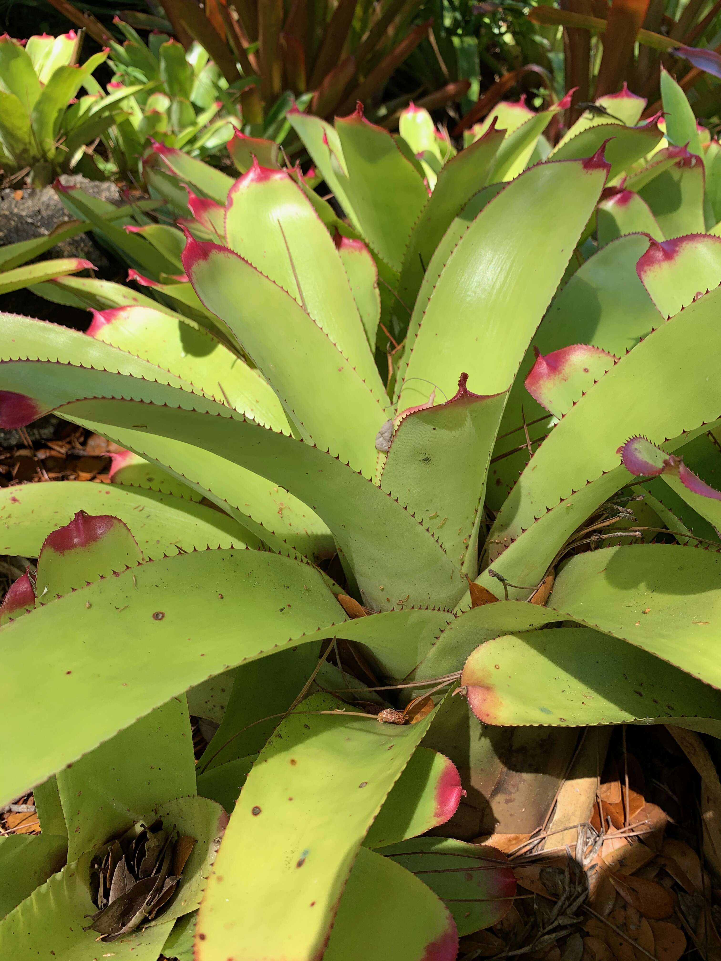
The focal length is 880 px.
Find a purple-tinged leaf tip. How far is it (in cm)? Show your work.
Location: (565, 374)
Endpoints: (530, 393), (607, 351)
Apparent size = sqrt((607 - 530)^2 + (393 - 351)^2) = 88 px
Real size ≈ 6.5 cm
Depth = focal length * real size / apparent size = 880 * 6.5 / 88 = 65.0 cm
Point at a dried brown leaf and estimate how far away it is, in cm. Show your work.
Location: (645, 896)
Endpoints: (610, 876), (672, 911)
Apparent size = sqrt((672 - 610)^2 + (911 - 876)^2) = 71 px
Real size ≈ 5.4 cm
Depth = focal length * real size / apparent size = 880 * 5.4 / 71 = 66.9 cm
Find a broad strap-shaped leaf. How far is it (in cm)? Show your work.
Location: (564, 324)
Endpoints: (486, 497), (642, 237)
Apparent size = sqrt((642 - 486)^2 + (497 - 237)^2) = 303 px
Real size ≈ 25.1 cm
Depth = focal length * real size / apparent size = 880 * 25.1 / 303 = 72.9 cm
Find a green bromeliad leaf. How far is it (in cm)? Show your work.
Location: (494, 288)
Endpoints: (400, 409), (594, 158)
Apparent size = sqrt((594 - 400)^2 + (409 - 158)^2) = 317 px
Real size ≈ 23.4 cm
Depth = focal length * real size / apparent size = 880 * 23.4 / 317 = 65.0 cm
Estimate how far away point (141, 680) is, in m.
0.469
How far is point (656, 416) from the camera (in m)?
0.569
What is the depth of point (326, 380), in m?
0.630
